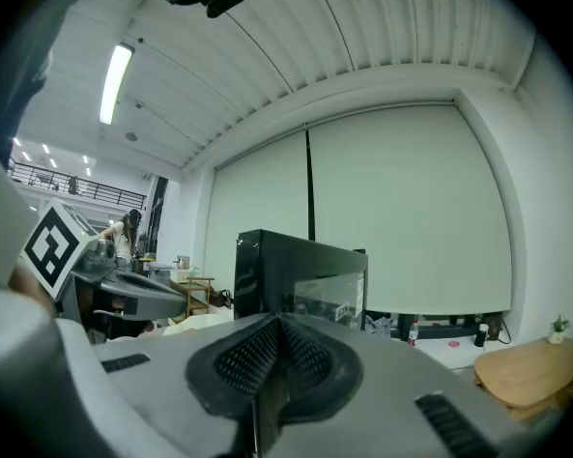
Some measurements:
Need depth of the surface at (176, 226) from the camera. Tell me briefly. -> Depth: 2.48m.
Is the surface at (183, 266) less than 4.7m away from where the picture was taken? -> yes
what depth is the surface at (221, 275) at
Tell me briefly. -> I'd estimate 1.84m.
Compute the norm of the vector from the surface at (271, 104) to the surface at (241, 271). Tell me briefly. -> Approximately 2.13m.
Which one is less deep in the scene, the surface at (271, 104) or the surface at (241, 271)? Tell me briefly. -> The surface at (241, 271), by the look of it.
